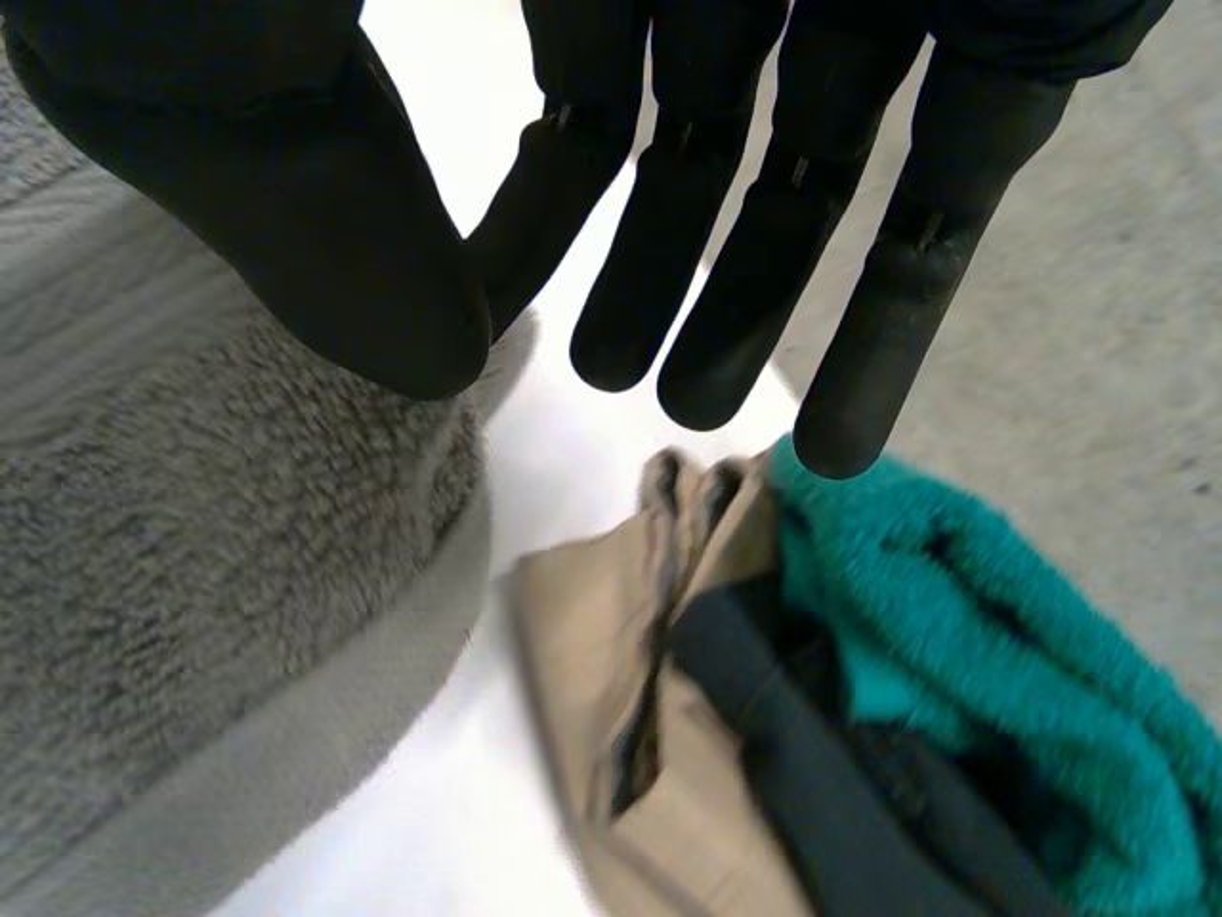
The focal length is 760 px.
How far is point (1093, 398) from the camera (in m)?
0.542
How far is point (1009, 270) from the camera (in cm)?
53.4
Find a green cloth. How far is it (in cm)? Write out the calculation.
Location: (969, 644)
Endpoints: (939, 742), (1080, 594)
Apparent span = √((1080 − 939)² + (742 − 594)²) = 204 px
Physical span ≈ 5.7 cm
Depth = focal length × physical span ÷ apparent span = 760 × 5.7 ÷ 204 = 21.2 cm
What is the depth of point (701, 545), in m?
0.296
